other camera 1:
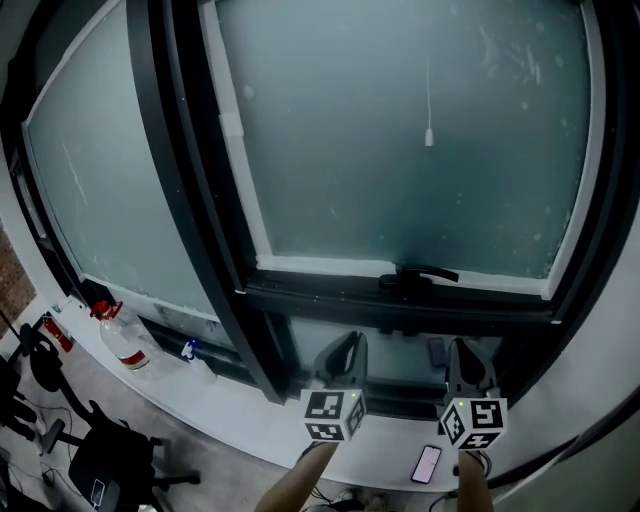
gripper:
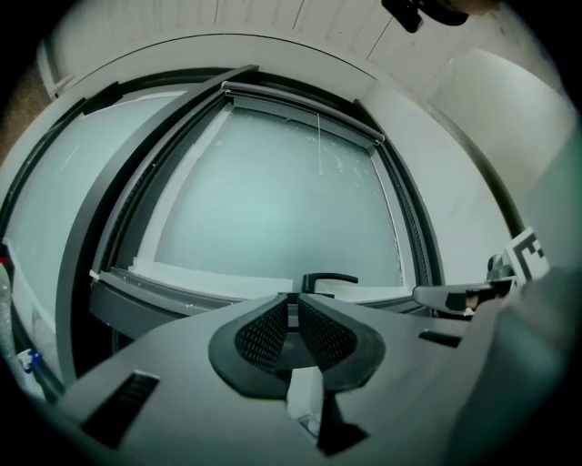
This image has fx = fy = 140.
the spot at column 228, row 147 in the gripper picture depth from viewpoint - 37.8 centimeters
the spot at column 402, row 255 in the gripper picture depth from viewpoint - 39.3 centimeters
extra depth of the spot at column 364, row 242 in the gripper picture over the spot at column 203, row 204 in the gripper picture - 8.7 centimeters
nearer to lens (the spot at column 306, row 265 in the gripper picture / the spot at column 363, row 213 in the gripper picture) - The spot at column 306, row 265 in the gripper picture
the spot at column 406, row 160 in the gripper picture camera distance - 48.6 centimeters
